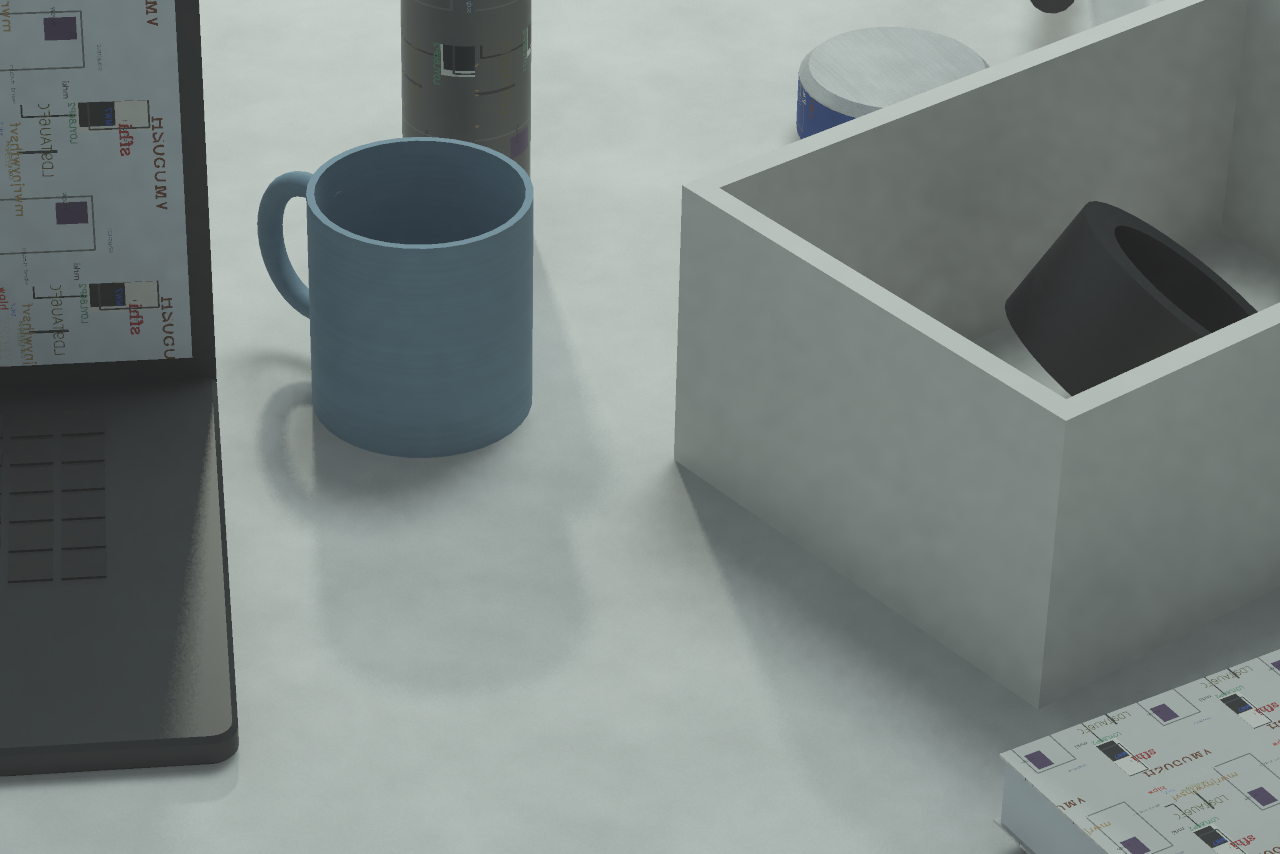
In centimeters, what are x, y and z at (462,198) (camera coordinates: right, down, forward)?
(-6.9, -8.9, 151.2)

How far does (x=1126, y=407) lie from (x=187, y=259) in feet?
1.259

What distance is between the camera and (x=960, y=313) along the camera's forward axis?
5.065 feet

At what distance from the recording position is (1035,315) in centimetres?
143.9

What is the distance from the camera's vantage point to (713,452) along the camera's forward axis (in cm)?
146.2

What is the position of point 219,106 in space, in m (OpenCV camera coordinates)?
(-0.186, -0.142, 1.716)

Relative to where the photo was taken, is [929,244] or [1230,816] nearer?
[1230,816]

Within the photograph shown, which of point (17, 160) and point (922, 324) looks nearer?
point (922, 324)

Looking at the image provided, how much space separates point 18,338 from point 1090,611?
43.0 centimetres

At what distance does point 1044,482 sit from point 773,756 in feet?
0.434

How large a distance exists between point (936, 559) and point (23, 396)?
366mm

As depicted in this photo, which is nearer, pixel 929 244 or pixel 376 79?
pixel 929 244

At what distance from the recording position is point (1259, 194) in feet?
5.273

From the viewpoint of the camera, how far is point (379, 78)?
5.712 ft

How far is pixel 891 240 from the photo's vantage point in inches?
58.89

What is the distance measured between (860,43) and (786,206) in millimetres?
273

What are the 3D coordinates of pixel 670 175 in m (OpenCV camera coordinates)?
(0.013, -0.108, 1.672)

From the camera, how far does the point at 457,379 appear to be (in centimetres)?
146.6

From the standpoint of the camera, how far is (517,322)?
1.475 m

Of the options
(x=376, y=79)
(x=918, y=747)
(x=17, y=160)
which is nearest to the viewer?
(x=918, y=747)

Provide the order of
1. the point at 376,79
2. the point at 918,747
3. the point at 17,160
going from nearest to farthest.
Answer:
1. the point at 918,747
2. the point at 17,160
3. the point at 376,79

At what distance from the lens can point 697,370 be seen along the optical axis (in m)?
1.452

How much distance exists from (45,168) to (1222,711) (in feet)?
1.606
